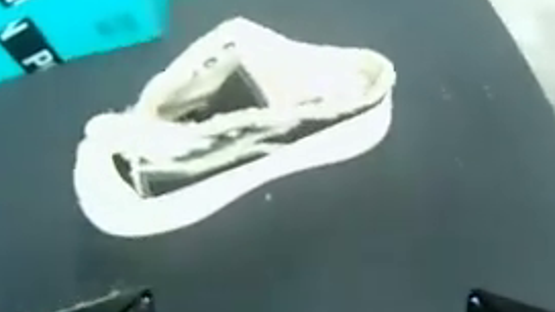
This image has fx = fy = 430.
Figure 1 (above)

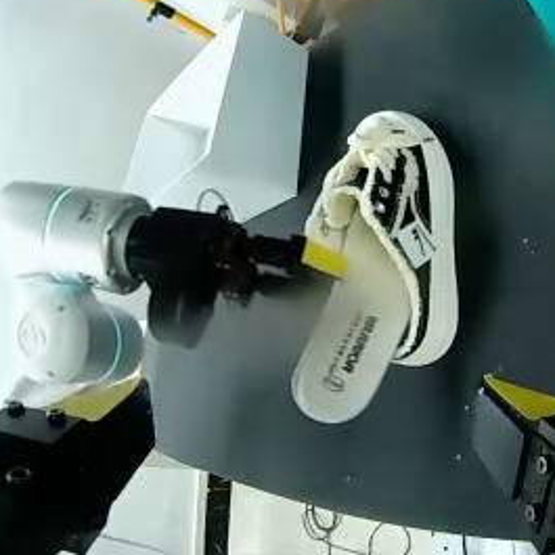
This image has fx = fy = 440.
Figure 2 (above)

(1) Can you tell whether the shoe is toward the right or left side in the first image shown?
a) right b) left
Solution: b
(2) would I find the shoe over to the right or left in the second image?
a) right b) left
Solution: a
